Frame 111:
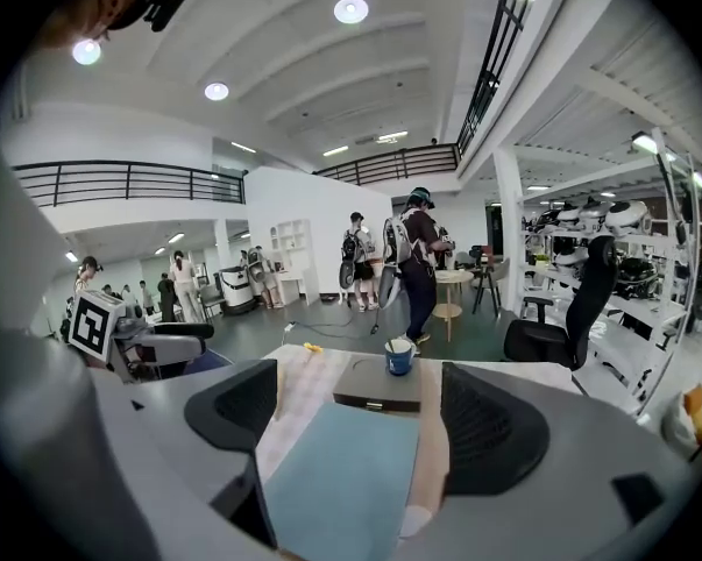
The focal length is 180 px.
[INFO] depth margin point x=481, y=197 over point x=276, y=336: 6.6 ft
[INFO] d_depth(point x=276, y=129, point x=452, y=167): 4.3 ft
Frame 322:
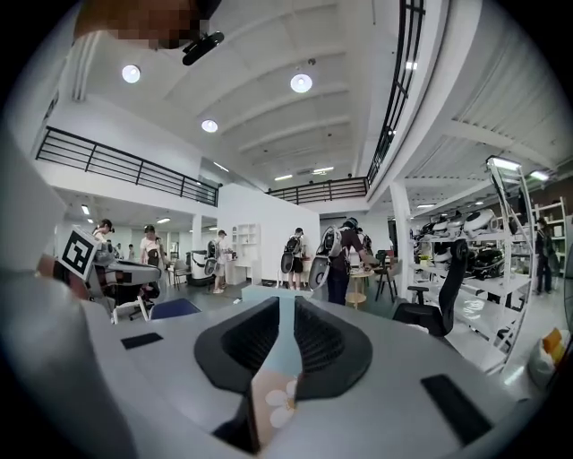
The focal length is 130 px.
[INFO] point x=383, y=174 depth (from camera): 8.4 ft
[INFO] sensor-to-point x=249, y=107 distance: 13.0 ft
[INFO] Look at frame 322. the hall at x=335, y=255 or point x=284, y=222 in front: the hall at x=335, y=255
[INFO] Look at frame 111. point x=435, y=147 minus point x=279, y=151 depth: -5.6 ft
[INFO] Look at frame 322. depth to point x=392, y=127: 7.1 ft
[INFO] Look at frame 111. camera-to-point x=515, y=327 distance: 3.3 ft
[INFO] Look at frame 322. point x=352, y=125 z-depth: 15.3 ft
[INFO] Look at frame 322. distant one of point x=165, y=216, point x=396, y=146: point x=165, y=216
